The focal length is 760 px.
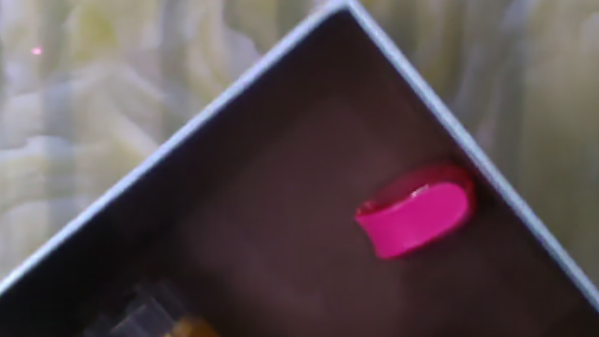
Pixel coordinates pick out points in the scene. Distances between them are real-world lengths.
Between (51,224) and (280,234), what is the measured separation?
0.263 feet

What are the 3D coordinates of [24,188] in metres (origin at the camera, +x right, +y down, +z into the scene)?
(-0.095, 0.007, 0.277)

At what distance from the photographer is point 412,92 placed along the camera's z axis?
269 mm

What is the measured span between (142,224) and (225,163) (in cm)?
3.7

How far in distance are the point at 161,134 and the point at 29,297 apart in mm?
69

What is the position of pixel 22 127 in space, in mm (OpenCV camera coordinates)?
(-95, -14, 275)

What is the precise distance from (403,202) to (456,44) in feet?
0.215

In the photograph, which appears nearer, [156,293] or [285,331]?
[156,293]

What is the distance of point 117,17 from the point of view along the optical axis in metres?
0.269

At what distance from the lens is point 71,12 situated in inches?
10.58

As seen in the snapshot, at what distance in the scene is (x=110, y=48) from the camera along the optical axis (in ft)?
0.887

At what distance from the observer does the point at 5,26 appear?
0.270 meters

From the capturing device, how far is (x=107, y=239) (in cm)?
27.8

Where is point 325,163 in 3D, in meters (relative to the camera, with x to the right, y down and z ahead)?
(0.009, -0.002, 0.274)

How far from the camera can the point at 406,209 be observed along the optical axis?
0.240m

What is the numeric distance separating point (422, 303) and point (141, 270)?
0.338ft

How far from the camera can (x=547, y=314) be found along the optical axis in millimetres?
282

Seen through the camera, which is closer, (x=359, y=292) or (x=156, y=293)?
(x=156, y=293)

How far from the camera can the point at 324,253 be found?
0.914ft
